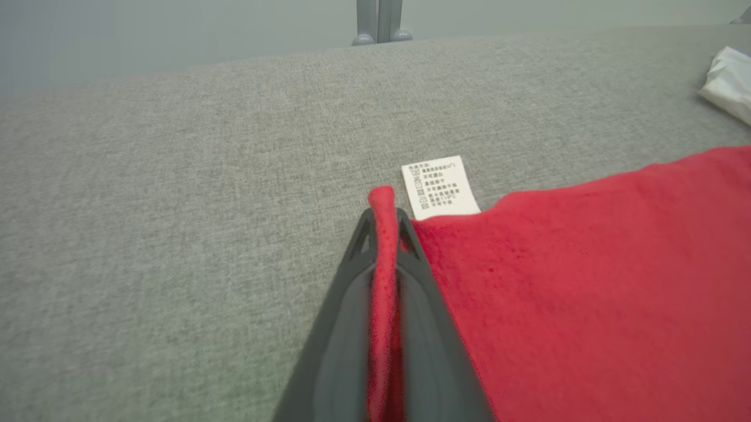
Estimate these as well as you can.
The straight-line distance between the red hem and the label is 5.3 centimetres.
The label has a width of 2.6 centimetres.
Comparing the label with the red hem, the nearer to the camera is the red hem.
